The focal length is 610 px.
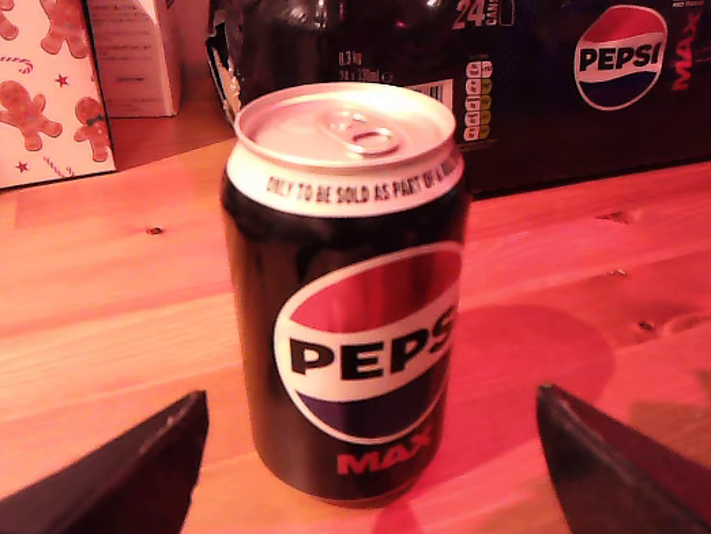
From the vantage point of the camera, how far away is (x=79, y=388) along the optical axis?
9.20 inches

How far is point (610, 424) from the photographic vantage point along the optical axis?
109mm

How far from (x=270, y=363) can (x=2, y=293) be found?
18.7 cm

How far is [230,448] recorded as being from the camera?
0.210 meters

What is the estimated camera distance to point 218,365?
0.244m

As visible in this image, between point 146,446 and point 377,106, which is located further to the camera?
point 377,106

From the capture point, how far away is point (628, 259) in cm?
30.8

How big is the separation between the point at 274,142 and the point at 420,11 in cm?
18.3

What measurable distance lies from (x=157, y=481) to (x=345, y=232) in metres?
0.062

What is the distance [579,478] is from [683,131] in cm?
33.7

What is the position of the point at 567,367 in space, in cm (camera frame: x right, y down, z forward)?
(8.3, 3.9, 24.4)

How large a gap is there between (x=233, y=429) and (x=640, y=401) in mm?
149

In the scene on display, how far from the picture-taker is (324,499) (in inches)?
7.36

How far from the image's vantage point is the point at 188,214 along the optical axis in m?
0.344

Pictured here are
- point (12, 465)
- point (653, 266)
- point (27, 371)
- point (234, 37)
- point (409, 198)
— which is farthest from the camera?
point (234, 37)

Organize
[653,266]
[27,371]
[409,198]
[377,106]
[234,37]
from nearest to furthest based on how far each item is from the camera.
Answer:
[409,198] → [377,106] → [27,371] → [653,266] → [234,37]

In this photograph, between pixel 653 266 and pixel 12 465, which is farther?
pixel 653 266

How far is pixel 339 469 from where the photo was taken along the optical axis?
17.6 centimetres

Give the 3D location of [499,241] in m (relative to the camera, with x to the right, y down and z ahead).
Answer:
(0.075, -0.013, 0.322)

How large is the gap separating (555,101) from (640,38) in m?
0.057

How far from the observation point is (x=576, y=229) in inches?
13.09

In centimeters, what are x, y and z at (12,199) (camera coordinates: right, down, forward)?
(-19.9, -3.9, 35.9)

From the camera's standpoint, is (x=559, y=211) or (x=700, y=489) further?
(x=559, y=211)
